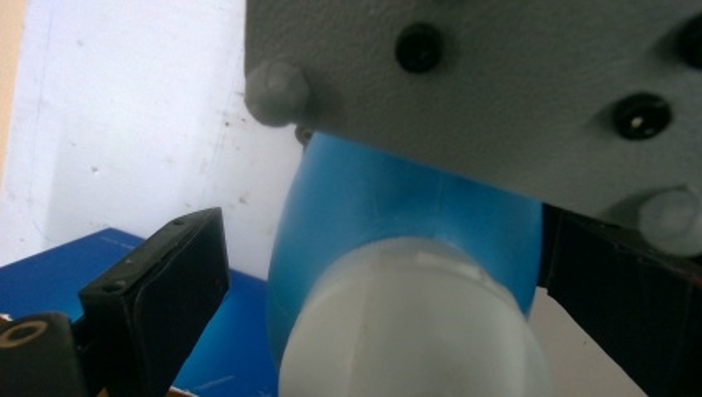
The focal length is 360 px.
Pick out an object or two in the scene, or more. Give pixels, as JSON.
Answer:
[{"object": "white cap", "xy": [409, 330]}]

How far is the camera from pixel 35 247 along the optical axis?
0.389m

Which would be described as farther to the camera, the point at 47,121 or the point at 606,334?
the point at 47,121

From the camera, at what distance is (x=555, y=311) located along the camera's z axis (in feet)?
1.225

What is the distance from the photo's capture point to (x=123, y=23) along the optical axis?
13.14 inches

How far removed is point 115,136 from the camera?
0.358 meters

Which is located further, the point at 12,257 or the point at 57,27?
the point at 12,257

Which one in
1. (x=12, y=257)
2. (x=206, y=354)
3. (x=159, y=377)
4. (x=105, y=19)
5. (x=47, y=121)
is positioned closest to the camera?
(x=159, y=377)

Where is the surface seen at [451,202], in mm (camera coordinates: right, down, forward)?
(19, 1, 69)

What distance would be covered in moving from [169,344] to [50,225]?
0.419 metres

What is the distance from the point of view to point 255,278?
37.6 centimetres

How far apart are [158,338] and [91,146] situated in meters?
0.376

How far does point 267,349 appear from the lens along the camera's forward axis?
283 mm

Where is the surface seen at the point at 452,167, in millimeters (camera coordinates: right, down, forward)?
(15, -5, 52)

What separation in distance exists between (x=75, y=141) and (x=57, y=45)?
9.1 centimetres

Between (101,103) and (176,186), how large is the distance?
107 mm

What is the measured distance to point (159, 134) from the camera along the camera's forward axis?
35.5 cm

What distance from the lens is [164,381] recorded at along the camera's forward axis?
0.243 ft
